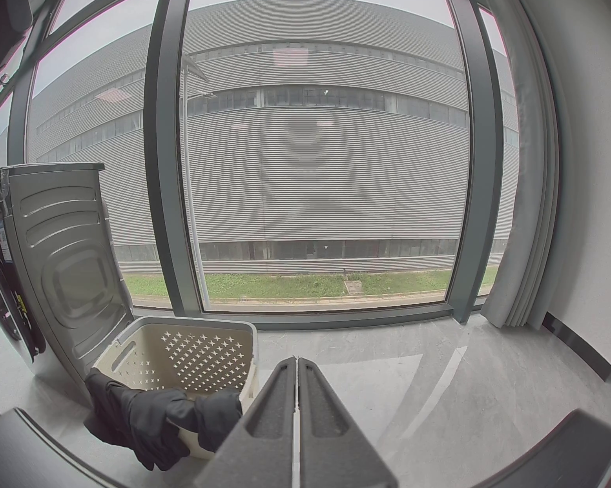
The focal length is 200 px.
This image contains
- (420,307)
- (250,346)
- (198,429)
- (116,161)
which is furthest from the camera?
(420,307)

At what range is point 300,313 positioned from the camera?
40.19 inches

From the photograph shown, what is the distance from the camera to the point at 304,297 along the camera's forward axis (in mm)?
1010

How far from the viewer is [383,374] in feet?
2.261

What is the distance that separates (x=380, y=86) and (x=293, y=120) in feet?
1.376

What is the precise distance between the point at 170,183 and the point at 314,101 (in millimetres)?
685

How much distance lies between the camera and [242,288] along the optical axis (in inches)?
38.34

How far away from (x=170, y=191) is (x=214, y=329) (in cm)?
59.7

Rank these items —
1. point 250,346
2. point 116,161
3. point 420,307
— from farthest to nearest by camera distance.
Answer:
1. point 420,307
2. point 116,161
3. point 250,346

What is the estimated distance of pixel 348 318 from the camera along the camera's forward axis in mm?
987

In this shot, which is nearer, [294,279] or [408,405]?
[408,405]

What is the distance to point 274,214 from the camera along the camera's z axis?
2.874 ft

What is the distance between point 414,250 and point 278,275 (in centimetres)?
69.9

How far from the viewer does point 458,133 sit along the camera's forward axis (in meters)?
0.807

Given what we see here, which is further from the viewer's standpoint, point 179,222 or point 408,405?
point 179,222

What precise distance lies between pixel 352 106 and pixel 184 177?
2.597ft

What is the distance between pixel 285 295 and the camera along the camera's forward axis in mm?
1001

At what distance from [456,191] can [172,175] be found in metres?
1.340

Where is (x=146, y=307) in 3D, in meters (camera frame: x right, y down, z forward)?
(-0.936, 0.371, 0.966)

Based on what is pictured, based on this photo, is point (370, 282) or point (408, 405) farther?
point (370, 282)

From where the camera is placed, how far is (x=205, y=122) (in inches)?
28.80

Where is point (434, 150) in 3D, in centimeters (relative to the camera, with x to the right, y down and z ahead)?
(61.8, -44.5, 83.2)

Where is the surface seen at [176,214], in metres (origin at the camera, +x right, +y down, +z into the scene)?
(-0.552, -0.132, 0.769)
